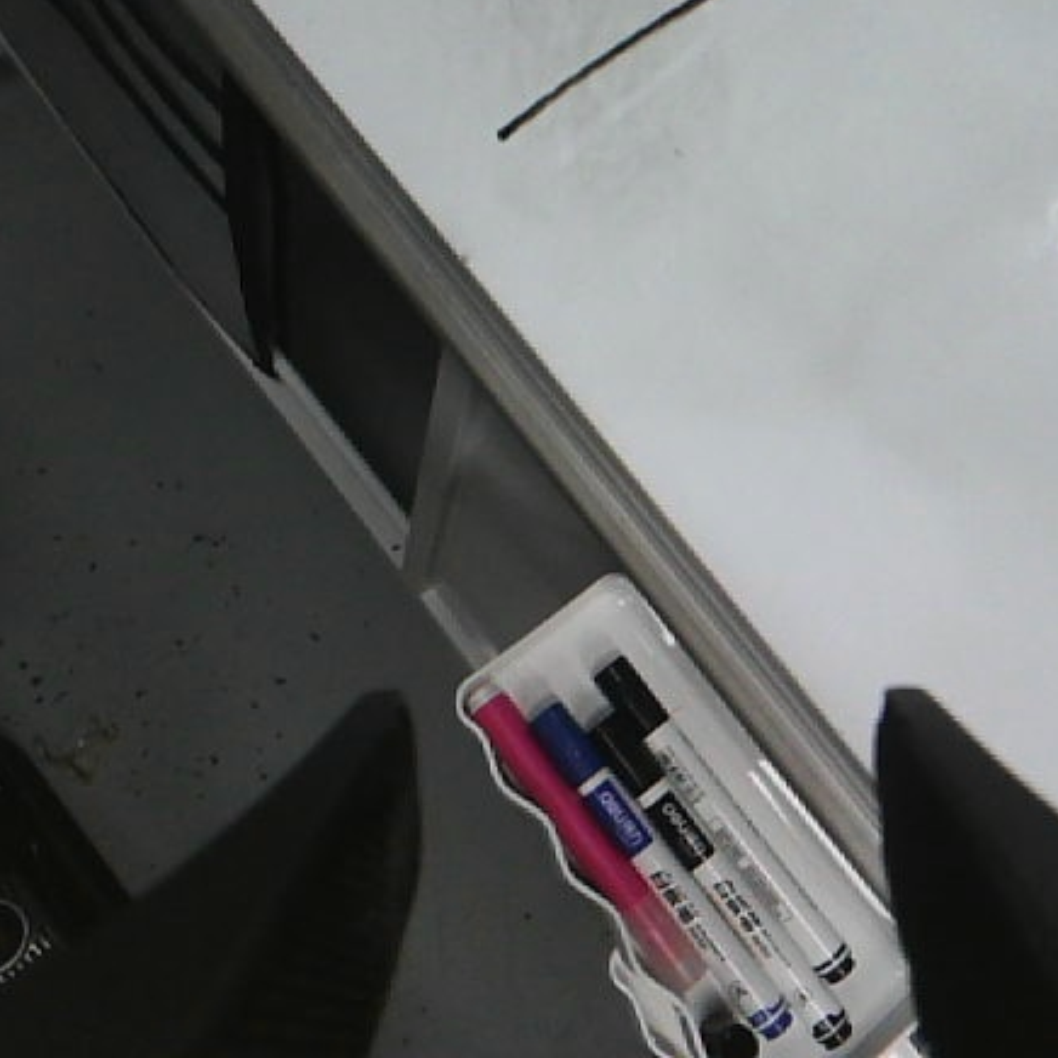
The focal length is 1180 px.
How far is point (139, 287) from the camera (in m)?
1.18
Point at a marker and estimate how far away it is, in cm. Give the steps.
Location: (782, 894)
Opposite edges: (607, 669), (845, 975)
Apparent size = sqrt((845 - 607)^2 + (975 - 669)^2) = 388 px
True size ≈ 14.2 cm
Distance = focal length * true size / apparent size = 1180 * 14.2 / 388 = 43.2 cm
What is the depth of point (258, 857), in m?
0.09
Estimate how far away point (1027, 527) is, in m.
0.28
